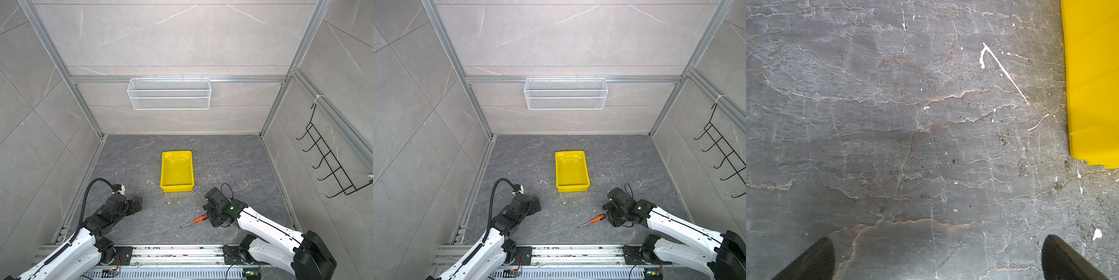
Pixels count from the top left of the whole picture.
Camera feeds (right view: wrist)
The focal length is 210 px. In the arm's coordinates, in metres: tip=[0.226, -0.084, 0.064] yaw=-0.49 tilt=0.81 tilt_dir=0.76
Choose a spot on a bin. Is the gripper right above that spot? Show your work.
Bin: at (1112, 63)
Spot straight below the gripper: (911, 237)
Gap right in the image ≈ 0.155 m
Gap up in the image ≈ 0.124 m
Image right, in the arm's axes = (cos(yaw), sin(yaw)) = (cos(-0.49), sin(-0.49)) = (0.882, -0.471)
Image up, in the arm's axes = (-sin(yaw), cos(yaw)) = (0.471, 0.882)
Move = gap right × image right + gap up × image up = 0.155 × (0.882, -0.471) + 0.124 × (0.471, 0.882) = (0.195, 0.036) m
New position = tip + move = (0.226, -0.084) + (0.195, 0.036) = (0.421, -0.048) m
Length of the move = √(0.195² + 0.036²) = 0.198 m
Lined up (within 0.02 m)? 0.198 ≥ 0.02, so no
